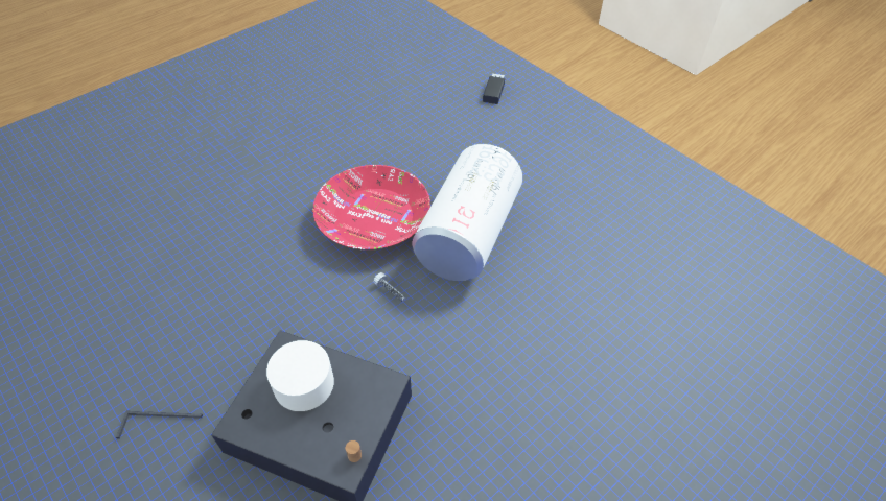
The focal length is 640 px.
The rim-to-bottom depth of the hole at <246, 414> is 0.7 cm.
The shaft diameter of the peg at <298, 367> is 4.4 cm.
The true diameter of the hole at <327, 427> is 0.8 cm.
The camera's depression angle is 50°.
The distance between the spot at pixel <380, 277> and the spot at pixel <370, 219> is 7.7 cm.
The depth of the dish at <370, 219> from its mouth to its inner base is 1.7 cm.
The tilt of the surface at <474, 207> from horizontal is 21°.
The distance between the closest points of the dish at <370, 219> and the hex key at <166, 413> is 18.1 cm.
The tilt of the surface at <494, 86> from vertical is 89°.
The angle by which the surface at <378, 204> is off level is 0°.
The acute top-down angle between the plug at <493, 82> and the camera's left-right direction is 76°.
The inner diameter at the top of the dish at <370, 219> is 10.8 cm.
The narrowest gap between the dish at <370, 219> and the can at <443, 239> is 0.6 cm.
